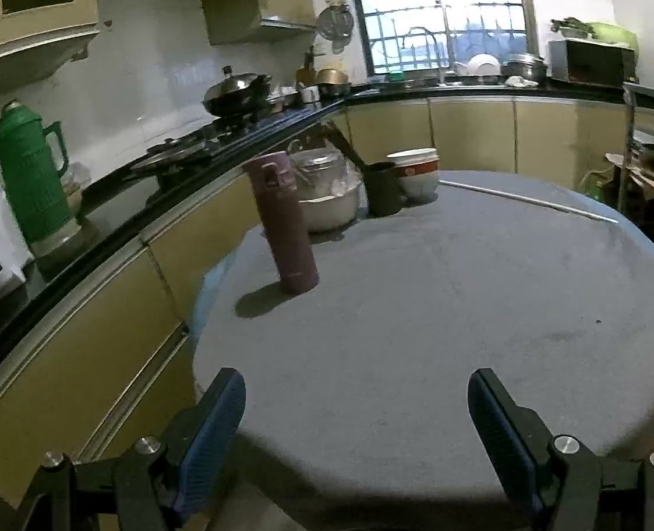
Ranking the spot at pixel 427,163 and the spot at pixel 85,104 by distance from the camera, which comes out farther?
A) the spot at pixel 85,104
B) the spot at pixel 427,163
A
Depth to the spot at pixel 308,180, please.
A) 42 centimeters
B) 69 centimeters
B
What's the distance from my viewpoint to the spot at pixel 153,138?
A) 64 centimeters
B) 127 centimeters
B
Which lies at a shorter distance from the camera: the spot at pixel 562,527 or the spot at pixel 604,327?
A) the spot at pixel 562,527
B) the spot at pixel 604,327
A
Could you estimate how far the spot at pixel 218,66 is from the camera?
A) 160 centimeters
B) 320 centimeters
A
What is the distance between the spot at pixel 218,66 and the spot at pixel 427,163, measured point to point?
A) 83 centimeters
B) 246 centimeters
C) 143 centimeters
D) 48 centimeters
C
